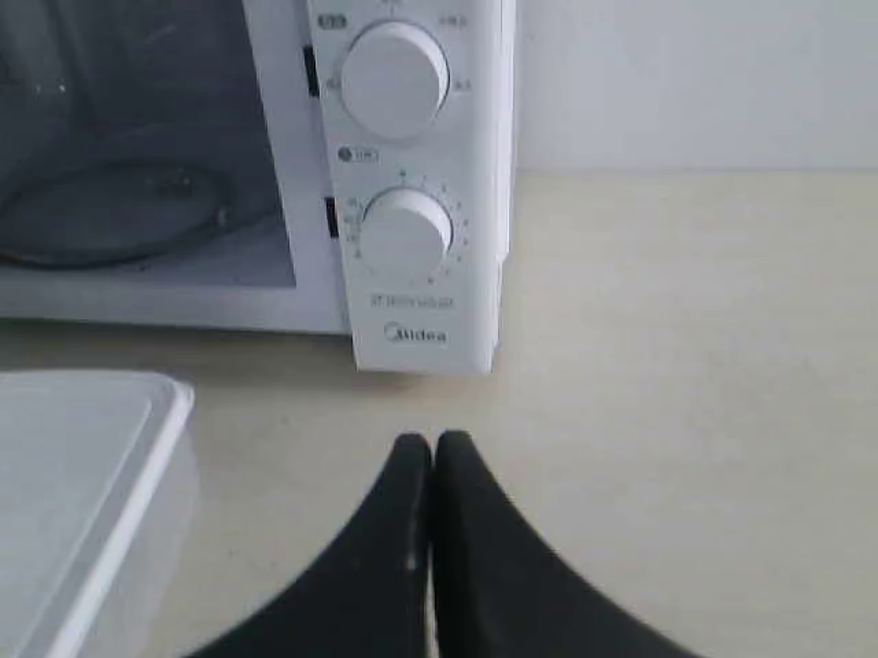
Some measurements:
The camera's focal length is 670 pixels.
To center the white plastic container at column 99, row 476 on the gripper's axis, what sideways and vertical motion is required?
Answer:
left: 14.3 centimetres and down: 10.1 centimetres
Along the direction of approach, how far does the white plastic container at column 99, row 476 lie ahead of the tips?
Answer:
~14.9 centimetres
